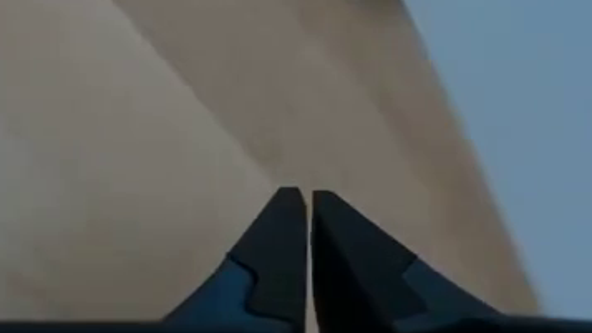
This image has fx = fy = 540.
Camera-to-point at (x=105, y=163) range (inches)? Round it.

Approx. 5 inches

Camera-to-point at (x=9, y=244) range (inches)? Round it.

Approx. 5 inches

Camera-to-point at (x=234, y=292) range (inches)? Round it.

Approx. 3 inches

